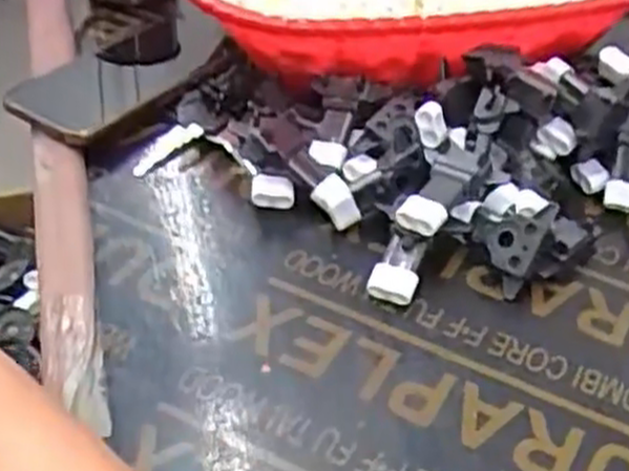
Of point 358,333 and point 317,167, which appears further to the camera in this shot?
point 317,167

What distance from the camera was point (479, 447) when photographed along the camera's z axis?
1.303 feet

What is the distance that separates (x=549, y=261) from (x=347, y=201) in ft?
0.412

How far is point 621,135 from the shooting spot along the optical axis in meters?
0.505

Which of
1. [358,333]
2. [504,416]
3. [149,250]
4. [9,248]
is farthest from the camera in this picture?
[9,248]

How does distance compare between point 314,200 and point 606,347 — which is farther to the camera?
point 314,200

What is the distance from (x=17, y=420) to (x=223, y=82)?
288mm

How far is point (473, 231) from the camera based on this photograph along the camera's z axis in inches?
19.06

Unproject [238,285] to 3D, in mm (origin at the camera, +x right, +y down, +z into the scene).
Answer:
(-42, 29, 486)

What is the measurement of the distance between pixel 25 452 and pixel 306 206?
23.5 cm

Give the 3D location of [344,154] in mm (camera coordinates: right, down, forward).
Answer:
(21, -51, 538)

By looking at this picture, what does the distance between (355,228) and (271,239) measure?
5.1cm

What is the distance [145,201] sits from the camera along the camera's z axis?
53.4 cm

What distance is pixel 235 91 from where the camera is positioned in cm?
57.7

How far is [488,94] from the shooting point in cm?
50.8

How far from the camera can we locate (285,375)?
0.435 metres

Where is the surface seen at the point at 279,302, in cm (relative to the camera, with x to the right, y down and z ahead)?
(-1.8, 3.8, 47.1)

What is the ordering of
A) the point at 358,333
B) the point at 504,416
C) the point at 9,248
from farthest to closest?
1. the point at 9,248
2. the point at 358,333
3. the point at 504,416

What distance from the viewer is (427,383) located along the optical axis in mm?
429

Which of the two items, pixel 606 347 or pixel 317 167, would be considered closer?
pixel 606 347

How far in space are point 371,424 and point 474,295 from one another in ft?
0.339

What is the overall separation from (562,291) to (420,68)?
0.609 ft

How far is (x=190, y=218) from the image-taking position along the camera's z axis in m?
0.523
